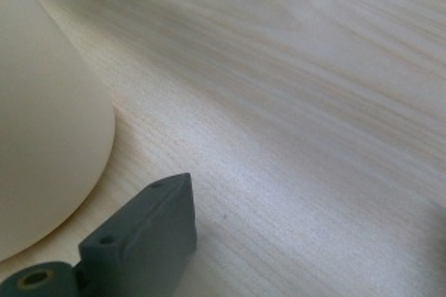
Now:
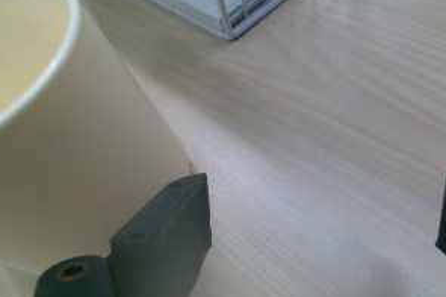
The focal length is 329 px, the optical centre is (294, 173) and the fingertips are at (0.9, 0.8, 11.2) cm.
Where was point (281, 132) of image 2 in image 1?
[247, 81]
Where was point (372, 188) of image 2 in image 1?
[366, 148]
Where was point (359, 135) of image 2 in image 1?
[347, 84]
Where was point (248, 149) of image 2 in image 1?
[201, 101]
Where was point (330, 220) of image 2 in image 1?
[311, 190]
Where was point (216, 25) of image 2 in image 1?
out of view
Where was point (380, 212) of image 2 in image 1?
[377, 179]
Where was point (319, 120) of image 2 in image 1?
[296, 66]
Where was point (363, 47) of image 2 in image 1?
out of view
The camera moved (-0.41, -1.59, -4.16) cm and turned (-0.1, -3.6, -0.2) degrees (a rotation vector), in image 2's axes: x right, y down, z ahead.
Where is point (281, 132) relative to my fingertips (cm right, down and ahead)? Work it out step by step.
Same point in image 1: (247, 81)
Lens distortion: small
Without the rotation = (247, 81) rotated by (0.1, 3.6, 0.2) degrees = (268, 81)
Parallax in y = 81 − 132 = -51 px
Pixels from centre = 81 − 173 = -92 px
Depth = (focal length × move down − pixels from centre × move ahead) ÷ parallax = (329 × (-1.59) − (-92) × (-4.16)) ÷ (-51) = (-523.11 − 382.72) ÷ (-51) = -905.83 ÷ (-51) = 17.8 cm
Right of the camera = (x − centre x) × depth ÷ focal length = (281 − 294) × 17.8 ÷ 329 = -0.7 cm
Down from the camera = (y − centre y) × depth ÷ focal length = (132 − 173) × 17.8 ÷ 329 = -2.2 cm
Offset = (right, down, depth) − fingertips = (-0.7, -2.2, 17.8) − (0.9, 0.8, 11.2) = (-1.6, -3.0, 6.6) cm
Between the fingers? no
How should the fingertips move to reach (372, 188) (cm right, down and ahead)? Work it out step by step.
Same point in image 1: (366, 148)
Lens distortion: small
Without the rotation = (366, 148) rotated by (0.1, 3.6, 0.2) degrees = (388, 147)
Parallax in y = 147 − 188 = -41 px
Pixels from centre = 147 − 173 = -26 px
Depth = (focal length × move down − pixels from centre × move ahead) ÷ parallax = (329 × (-1.59) − (-26) × (-4.16)) ÷ (-41) = (-523.11 − 108.16) ÷ (-41) = -631.27 ÷ (-41) = 15.4 cm
Right of the camera = (x − centre x) × depth ÷ focal length = (372 − 294) × 15.4 ÷ 329 = 3.7 cm
Down from the camera = (y − centre y) × depth ÷ focal length = (188 − 173) × 15.4 ÷ 329 = 0.7 cm
Offset = (right, down, depth) − fingertips = (3.7, 0.7, 15.4) − (0.9, 0.8, 11.2) = (2.8, -0.1, 4.2) cm
Between the fingers? no
